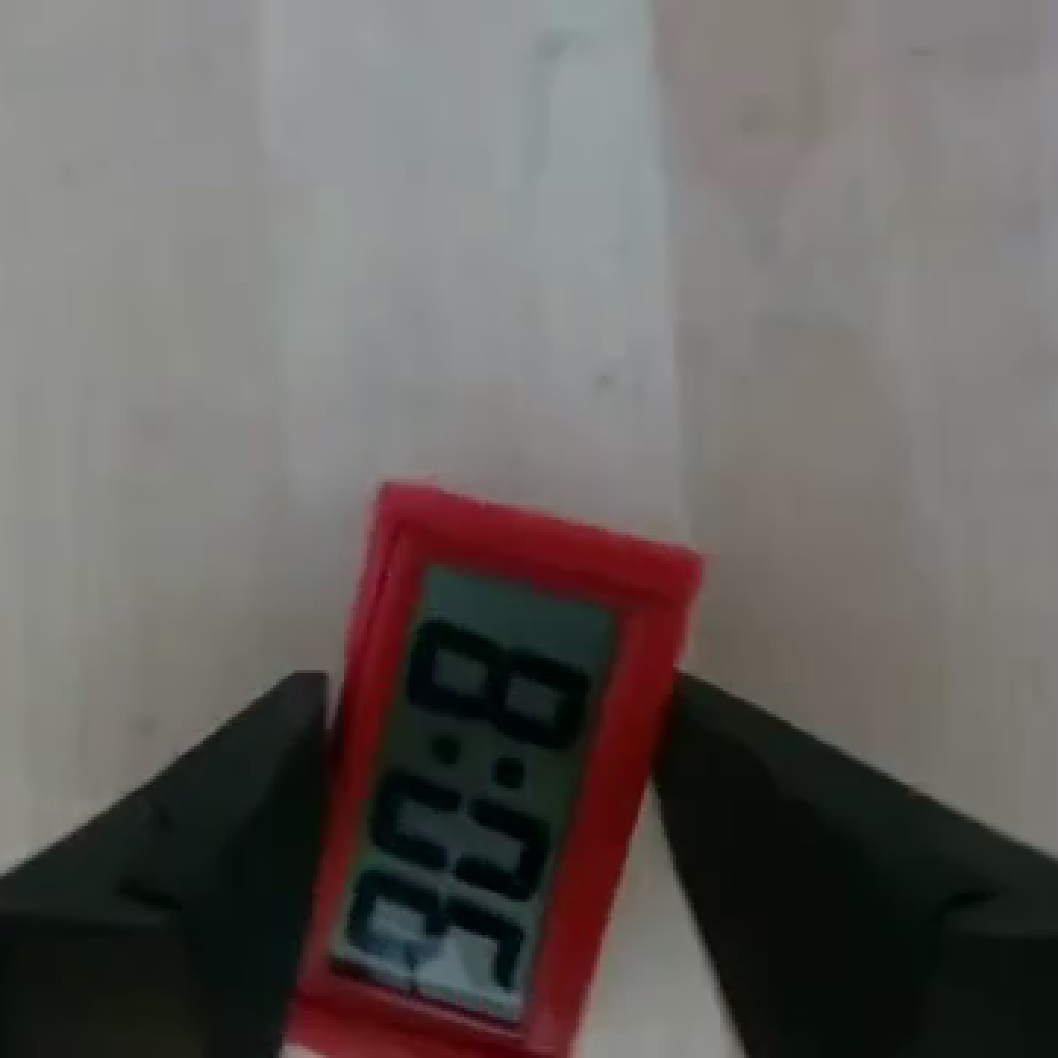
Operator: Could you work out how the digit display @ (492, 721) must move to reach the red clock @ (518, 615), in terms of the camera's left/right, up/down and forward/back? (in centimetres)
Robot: right by 0.2 cm, up by 1.0 cm, back by 0.1 cm
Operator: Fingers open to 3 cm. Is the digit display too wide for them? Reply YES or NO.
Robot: NO
